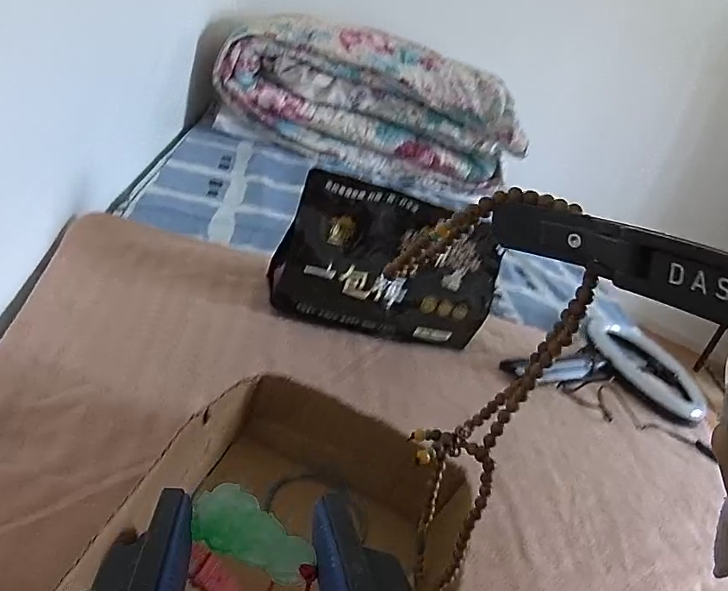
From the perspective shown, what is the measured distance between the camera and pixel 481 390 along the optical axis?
549 millimetres

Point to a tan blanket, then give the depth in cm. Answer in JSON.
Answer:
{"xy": [91, 379], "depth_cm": 36.0}

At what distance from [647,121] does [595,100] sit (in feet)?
0.79

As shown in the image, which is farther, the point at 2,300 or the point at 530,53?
the point at 530,53

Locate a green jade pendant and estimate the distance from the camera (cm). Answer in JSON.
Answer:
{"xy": [247, 530], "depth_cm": 10.6}

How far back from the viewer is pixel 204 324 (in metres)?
0.47

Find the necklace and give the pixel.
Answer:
(496, 413)

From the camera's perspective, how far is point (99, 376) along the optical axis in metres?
0.36

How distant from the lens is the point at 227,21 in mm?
1205

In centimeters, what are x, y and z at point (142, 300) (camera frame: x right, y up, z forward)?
(-20.6, -0.1, 47.0)

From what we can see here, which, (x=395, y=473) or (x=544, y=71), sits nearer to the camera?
(x=395, y=473)

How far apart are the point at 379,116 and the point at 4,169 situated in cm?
92.7

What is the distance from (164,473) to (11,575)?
107 millimetres

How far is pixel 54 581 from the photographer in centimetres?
21.7

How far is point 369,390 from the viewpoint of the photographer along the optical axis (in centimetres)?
48.0

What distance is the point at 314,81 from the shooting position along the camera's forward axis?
3.565 feet

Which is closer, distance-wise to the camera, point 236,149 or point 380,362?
point 380,362

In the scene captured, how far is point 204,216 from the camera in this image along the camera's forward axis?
711mm

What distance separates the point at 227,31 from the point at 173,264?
94.4 centimetres

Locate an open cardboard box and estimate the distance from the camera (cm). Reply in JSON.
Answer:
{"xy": [305, 396], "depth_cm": 34.7}

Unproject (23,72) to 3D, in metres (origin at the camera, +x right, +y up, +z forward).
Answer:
(-0.251, 0.188, 0.330)
